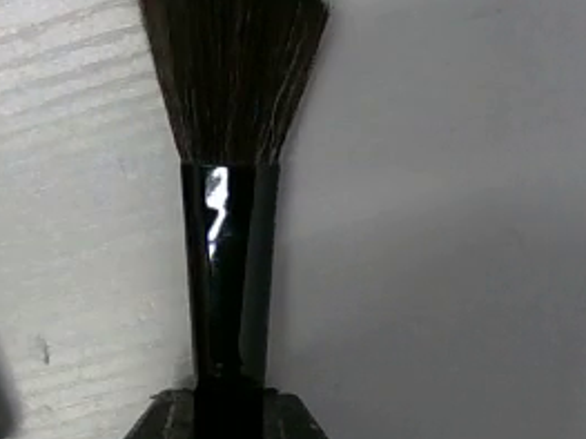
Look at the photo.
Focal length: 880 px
how far is it the surface at <174, 339> to the surface at <148, 304>
(Unit: mm) No need to be exact. Reply in plain English.
=> In the real scene, the surface at <174, 339> and the surface at <148, 304> are separated by 7 mm, point to point.
how far is it the surface at <264, 18> to the surface at <134, 190>
(Unit: mm) No need to be exact. Reply in plain English.
=> In the real scene, the surface at <264, 18> and the surface at <134, 190> are separated by 34 mm, point to point.
how far is it the surface at <181, 38> to the surface at <413, 328>
(Unit: mm) No need to be exact. Reply in plain English.
=> In the real scene, the surface at <181, 38> and the surface at <413, 328> are separated by 58 mm, point to point.
What is the depth value of the surface at <134, 190> (mm)? No need to be exact. Reply in plain English.
=> Relative to the camera, the surface at <134, 190> sits at a depth of 140 mm.
Distance of the surface at <284, 362> from the lens (mm)? No need to be exact. Reply in plain English.
=> The surface at <284, 362> appears at a camera distance of 145 mm.
The surface at <413, 328> is less than 200 mm from camera, true?
=> yes
Checking: how far is the surface at <148, 304> from my camera right now (mm)? No need to be exact. Reply in plain English.
=> The depth of the surface at <148, 304> is 144 mm.
What distance is the surface at <264, 18> from the camera at (mm)? No need to be exact. Reply in plain English.
=> The surface at <264, 18> appears at a camera distance of 128 mm.
